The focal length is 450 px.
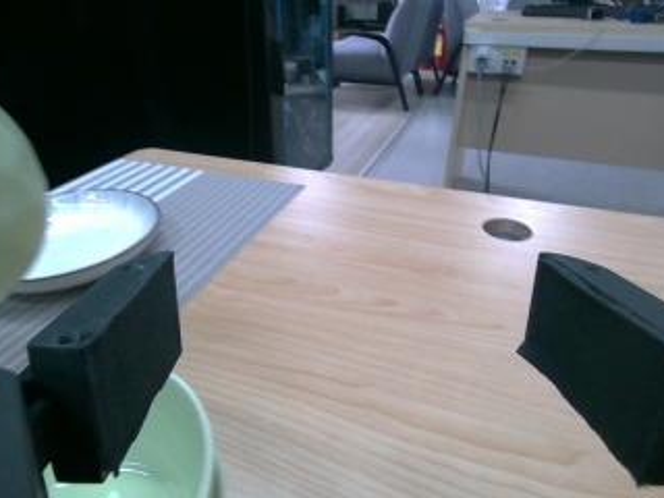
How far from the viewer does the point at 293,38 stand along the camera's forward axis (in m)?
1.770

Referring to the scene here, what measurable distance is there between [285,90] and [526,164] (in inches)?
49.56

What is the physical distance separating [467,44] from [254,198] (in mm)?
1247

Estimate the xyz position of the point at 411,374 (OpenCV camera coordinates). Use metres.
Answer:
(0.054, 0.086, 0.309)

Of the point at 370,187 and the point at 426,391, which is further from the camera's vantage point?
the point at 370,187

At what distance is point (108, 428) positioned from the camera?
0.066 m

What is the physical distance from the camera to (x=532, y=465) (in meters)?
0.254

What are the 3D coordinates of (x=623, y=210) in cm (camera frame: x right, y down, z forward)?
(121.3, -16.0, 191.1)

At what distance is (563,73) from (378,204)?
3.948 feet

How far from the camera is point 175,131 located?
5.240 ft

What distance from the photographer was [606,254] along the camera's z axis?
440mm

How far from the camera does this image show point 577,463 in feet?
0.841

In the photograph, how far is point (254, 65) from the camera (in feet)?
4.770

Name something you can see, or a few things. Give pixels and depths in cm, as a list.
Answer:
- office chair (376,52): 331.2 cm

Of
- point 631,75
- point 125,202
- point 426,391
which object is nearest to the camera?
point 426,391

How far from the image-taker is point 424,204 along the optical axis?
0.533 meters

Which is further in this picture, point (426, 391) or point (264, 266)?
point (264, 266)

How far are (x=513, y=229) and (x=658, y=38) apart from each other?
1229 mm
